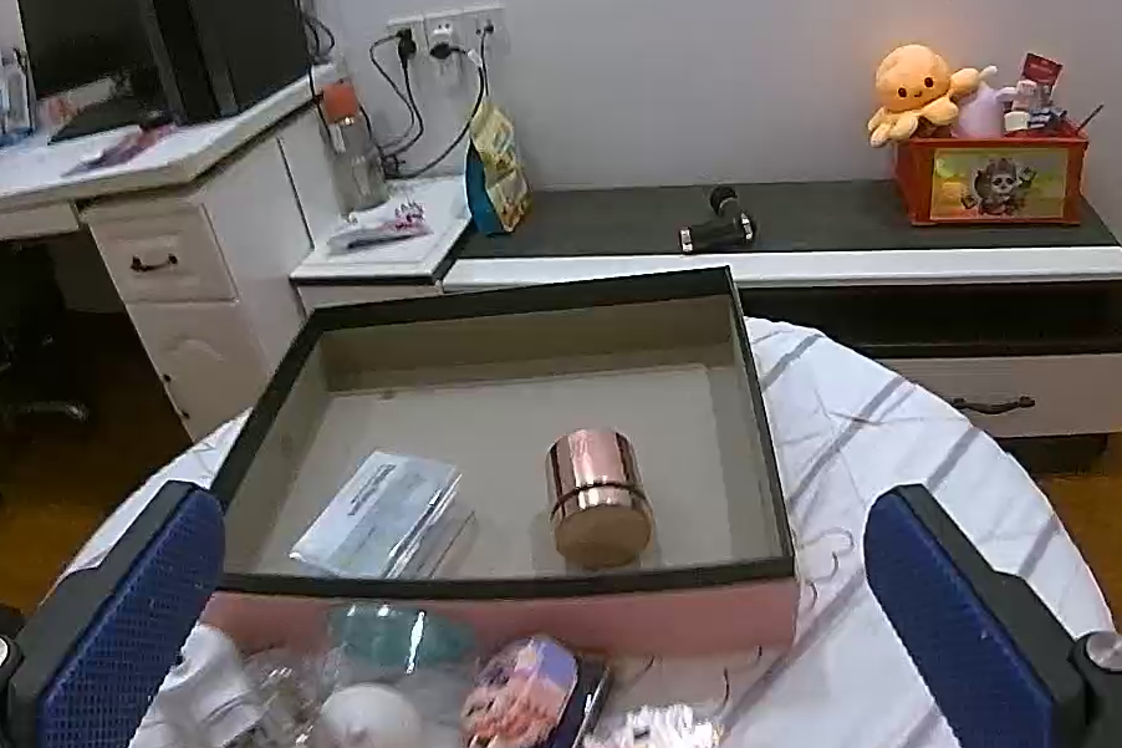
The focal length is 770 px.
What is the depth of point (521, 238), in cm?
139.9
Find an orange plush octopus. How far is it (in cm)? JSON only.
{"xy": [916, 81], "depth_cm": 112.2}
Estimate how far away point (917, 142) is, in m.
1.136
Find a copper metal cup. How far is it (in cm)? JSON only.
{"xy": [598, 508], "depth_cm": 33.0}
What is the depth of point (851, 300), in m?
1.125
